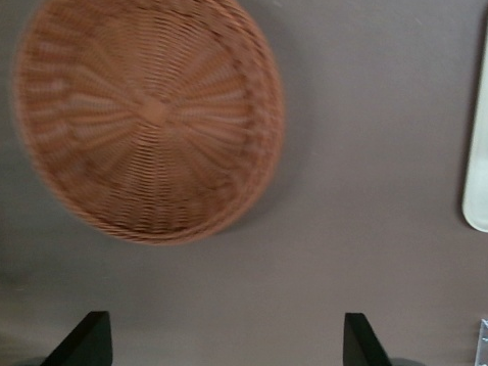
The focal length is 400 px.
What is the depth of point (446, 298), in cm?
50.4
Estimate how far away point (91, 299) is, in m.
0.556
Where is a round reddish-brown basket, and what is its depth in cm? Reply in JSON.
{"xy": [149, 104], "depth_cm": 45.7}
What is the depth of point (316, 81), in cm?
44.1
